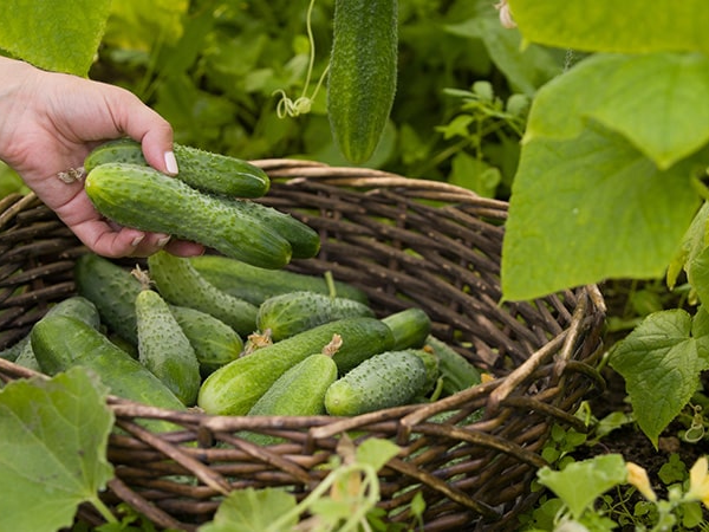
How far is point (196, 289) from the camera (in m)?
1.085
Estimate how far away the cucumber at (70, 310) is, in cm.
104.1
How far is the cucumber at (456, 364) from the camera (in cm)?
109.0
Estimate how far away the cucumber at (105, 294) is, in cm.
108.1
